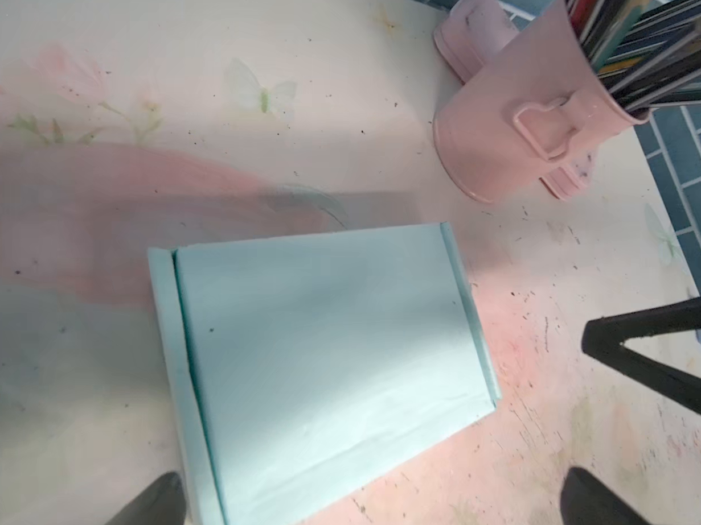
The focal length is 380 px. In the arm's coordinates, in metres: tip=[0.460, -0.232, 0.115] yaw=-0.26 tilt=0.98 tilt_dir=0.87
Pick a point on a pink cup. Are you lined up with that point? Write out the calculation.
Pink cup: at (535, 110)
Going straight down, the gripper lands at: (275, 470)
Offset right in the picture: about 0.136 m
Offset up in the picture: about 0.188 m
Picture right, in the arm's axes = (cos(yaw), sin(yaw)) = (cos(-0.26), sin(-0.26)) = (0.966, -0.257)
Picture up, in the arm's axes = (-sin(yaw), cos(yaw)) = (0.257, 0.966)
Move = offset right * picture right + offset up * picture up = 0.136 * (0.966, -0.257) + 0.188 * (0.257, 0.966) = (0.180, 0.147) m
Target = tip + move = (0.460, -0.232) + (0.180, 0.147) = (0.640, -0.085) m
Distance to move = sqrt(0.180^2 + 0.147^2) = 0.232 m
Lined up (within 0.02 m)? 0.232 >= 0.02, so no
